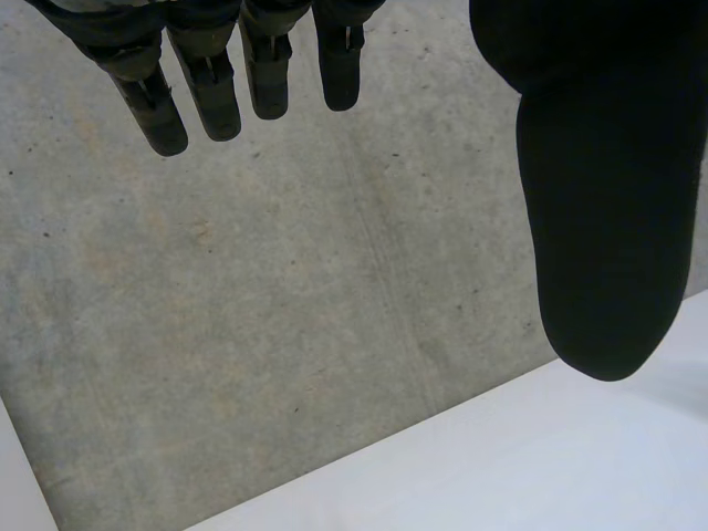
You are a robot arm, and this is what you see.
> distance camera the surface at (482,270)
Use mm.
735
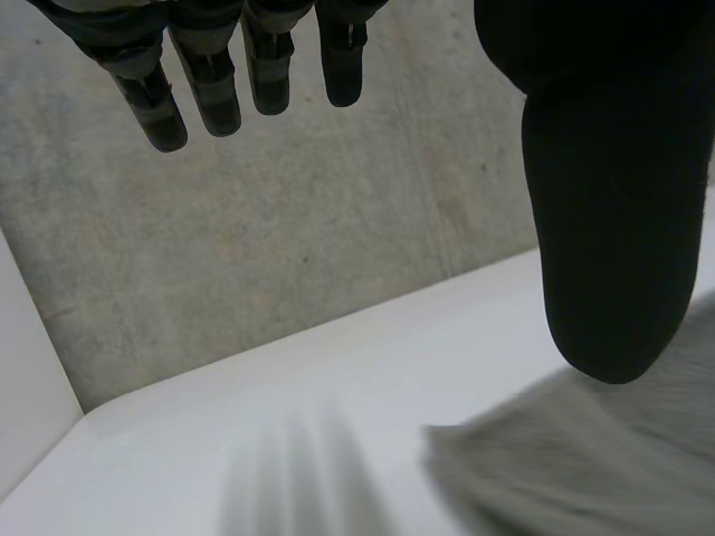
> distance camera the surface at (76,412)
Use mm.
574
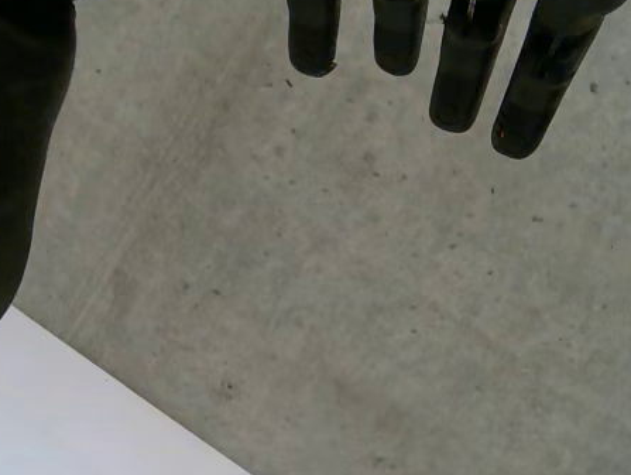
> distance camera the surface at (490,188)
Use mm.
635
